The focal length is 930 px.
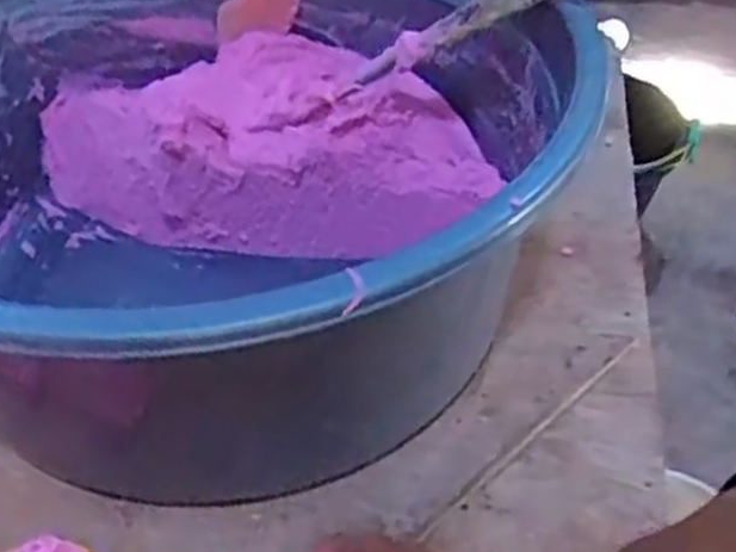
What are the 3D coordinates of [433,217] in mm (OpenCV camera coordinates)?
(41, -37, 579)

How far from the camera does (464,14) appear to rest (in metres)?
0.51

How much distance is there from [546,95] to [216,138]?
0.647 ft

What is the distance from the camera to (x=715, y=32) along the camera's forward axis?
7.061 ft

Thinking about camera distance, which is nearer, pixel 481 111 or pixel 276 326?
pixel 276 326

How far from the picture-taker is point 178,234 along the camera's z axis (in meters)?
0.61

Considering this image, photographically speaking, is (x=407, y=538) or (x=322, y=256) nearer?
(x=407, y=538)

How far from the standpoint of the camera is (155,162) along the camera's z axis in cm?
56.8

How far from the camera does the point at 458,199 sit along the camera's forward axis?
1.856 feet

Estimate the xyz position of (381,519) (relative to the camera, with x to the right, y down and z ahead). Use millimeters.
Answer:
(7, 121, 474)

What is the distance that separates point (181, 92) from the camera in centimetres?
57.7

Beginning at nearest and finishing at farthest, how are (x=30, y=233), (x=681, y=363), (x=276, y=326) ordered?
(x=276, y=326), (x=30, y=233), (x=681, y=363)

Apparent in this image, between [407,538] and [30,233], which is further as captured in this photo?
[30,233]

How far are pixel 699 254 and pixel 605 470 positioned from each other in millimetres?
1370

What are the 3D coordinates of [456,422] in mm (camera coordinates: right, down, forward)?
(48, 79, 513)

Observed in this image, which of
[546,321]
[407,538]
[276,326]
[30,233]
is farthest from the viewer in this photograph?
[30,233]

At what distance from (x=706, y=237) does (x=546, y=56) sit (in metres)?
1.37

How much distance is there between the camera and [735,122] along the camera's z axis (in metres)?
1.91

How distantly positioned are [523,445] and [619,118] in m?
0.30

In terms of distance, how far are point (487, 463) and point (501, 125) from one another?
0.20 meters

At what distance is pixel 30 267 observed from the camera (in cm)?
60.3

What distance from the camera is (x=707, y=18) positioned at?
214.2 cm

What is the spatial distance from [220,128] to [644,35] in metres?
1.83
